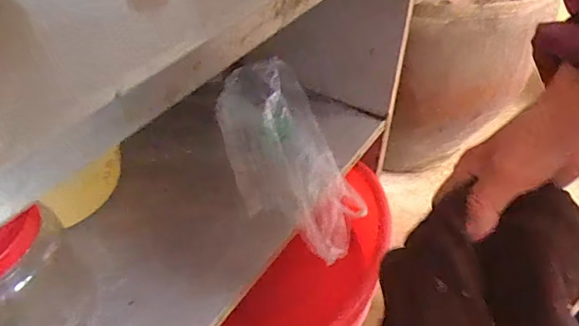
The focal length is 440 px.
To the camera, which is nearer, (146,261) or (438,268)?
(438,268)

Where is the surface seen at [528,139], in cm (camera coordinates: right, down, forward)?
(16.1, -1.6, 29.4)

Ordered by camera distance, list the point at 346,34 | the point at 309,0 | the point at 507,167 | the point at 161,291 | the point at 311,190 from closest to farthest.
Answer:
the point at 507,167
the point at 309,0
the point at 161,291
the point at 311,190
the point at 346,34

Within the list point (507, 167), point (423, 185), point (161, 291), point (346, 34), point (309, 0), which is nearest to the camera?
point (507, 167)

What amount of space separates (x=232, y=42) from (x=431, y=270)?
0.202m

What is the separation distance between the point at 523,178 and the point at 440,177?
92.8cm

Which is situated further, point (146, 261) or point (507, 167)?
point (146, 261)

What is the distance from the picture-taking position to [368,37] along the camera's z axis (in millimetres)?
688

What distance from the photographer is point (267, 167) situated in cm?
59.2

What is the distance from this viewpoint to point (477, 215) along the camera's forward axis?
0.302 meters

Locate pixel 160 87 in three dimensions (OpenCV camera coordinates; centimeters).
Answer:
(-7.0, -4.1, 23.9)

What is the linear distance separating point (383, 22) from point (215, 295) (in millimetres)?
476

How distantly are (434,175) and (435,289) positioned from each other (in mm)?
931

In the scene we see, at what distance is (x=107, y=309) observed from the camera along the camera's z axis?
1.576 feet

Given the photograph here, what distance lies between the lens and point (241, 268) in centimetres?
52.0

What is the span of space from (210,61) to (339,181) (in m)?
0.355

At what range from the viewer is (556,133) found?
0.286 metres

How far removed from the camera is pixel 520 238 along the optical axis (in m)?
0.303

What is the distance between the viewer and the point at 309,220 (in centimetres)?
55.7

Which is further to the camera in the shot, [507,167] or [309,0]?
[309,0]

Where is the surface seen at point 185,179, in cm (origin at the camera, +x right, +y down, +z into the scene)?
(-14.8, 2.4, 62.5)

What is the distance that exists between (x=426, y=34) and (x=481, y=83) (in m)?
0.194

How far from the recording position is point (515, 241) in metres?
0.304
